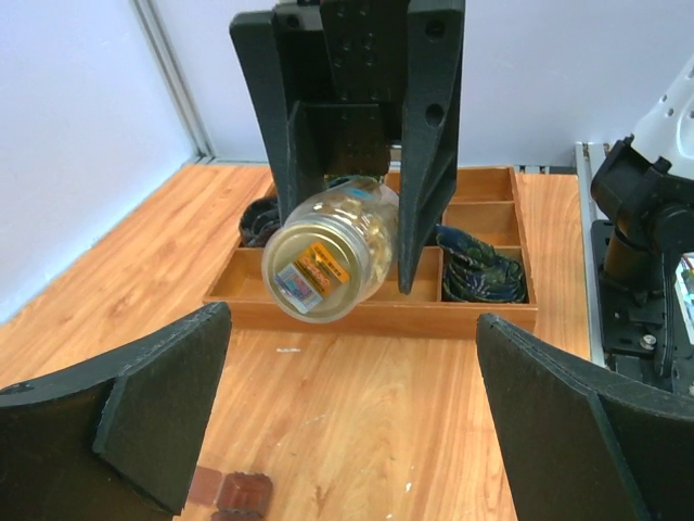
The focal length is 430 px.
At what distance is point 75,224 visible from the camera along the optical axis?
2.205 feet

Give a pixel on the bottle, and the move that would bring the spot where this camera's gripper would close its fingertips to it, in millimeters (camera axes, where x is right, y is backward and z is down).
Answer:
(325, 261), offset (-9, -2, -20)

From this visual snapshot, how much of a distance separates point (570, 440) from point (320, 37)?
188mm

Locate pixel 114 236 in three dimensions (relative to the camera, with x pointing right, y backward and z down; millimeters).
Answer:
(-390, -685, -46)

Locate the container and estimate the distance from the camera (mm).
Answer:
(343, 244), 150 mm

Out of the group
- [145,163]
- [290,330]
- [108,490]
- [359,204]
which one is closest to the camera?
[108,490]

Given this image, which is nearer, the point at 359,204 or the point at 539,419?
the point at 539,419

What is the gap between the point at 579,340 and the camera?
40.7 centimetres

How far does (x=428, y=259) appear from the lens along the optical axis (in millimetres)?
464

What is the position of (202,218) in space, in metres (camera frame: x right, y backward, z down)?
(-0.244, -0.682, -0.074)

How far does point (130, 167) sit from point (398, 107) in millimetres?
703

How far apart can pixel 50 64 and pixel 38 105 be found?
0.216 feet

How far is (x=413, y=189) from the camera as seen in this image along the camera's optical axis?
19.0 cm

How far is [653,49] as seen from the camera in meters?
0.57

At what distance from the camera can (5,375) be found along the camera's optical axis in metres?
0.49

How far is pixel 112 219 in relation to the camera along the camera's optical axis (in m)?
0.73

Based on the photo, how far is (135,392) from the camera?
3.41 inches

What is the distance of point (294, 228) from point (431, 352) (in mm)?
306

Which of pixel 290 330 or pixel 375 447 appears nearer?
pixel 375 447
